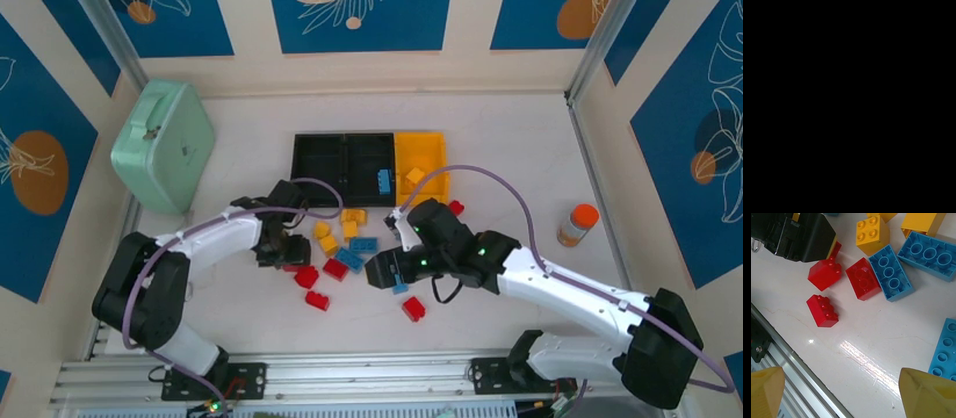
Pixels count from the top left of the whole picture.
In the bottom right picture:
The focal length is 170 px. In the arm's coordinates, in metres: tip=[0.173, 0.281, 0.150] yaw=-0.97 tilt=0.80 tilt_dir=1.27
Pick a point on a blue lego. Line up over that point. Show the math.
Blue lego: pixel (955, 349)
Going straight down, the gripper lands at: (901, 354)
Error right in the picture ≈ 0.057 m
Error up in the picture ≈ 0.009 m
Picture right, in the arm's axes = (cos(yaw), sin(yaw)) = (cos(-0.97), sin(-0.97)) = (0.565, -0.825)
Picture up, in the arm's axes = (-sin(yaw), cos(yaw)) = (0.825, 0.565)
Move = error right × picture right + error up × picture up = 0.057 × (0.565, -0.825) + 0.009 × (0.825, 0.565) = (0.040, -0.042) m
Target = tip + move = (0.173, 0.281) + (0.040, -0.042) = (0.213, 0.239) m
Length of the move = √(0.040² + (-0.042)²) = 0.058 m
Already lined up (within 0.02 m)? 0.058 ≥ 0.02, so no
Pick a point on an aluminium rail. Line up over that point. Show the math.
Aluminium rail: pixel (789, 358)
Going straight down, the gripper lands at: (901, 354)
Error right in the picture ≈ -0.208 m
Error up in the picture ≈ -0.021 m
Picture right, in the arm's axes = (cos(yaw), sin(yaw)) = (cos(-0.97), sin(-0.97)) = (0.565, -0.825)
Picture up, in the arm's axes = (-sin(yaw), cos(yaw)) = (0.825, 0.565)
Move = error right × picture right + error up × picture up = -0.208 × (0.565, -0.825) + (-0.021) × (0.825, 0.565) = (-0.135, 0.160) m
Target = tip + move = (0.173, 0.281) + (-0.135, 0.160) = (0.038, 0.441) m
Length of the move = √((-0.135)² + 0.160²) = 0.209 m
Already lined up (within 0.02 m)? 0.209 ≥ 0.02, so no
